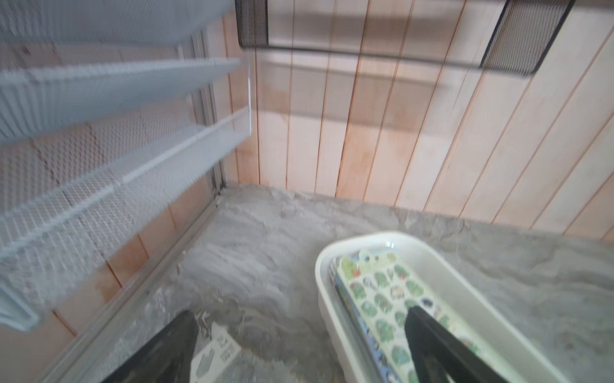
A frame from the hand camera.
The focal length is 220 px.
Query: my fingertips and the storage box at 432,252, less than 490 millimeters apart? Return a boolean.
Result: True
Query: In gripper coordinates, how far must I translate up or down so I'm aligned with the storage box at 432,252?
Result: 93 millimeters down
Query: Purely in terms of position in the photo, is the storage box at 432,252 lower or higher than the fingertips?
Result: Higher
